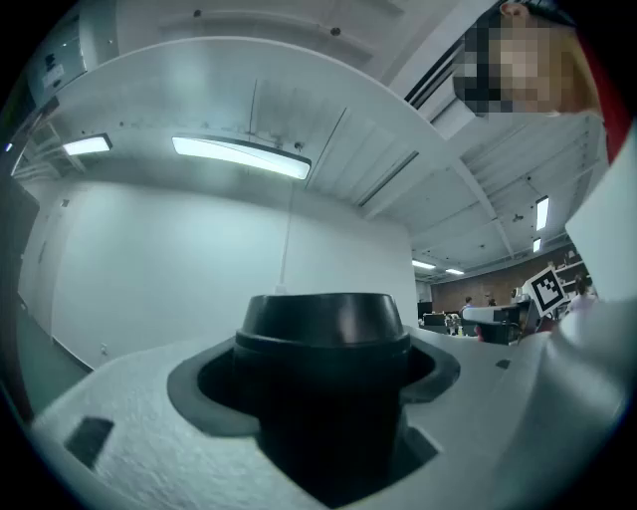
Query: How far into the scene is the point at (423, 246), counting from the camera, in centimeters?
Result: 320.8
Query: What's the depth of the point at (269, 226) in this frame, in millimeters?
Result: 1514
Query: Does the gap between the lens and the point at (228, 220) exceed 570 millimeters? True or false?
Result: True.
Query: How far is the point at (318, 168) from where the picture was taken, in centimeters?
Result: 155.6
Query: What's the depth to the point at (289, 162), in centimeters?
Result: 108.8
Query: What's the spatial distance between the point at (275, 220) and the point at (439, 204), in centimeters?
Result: 238.2
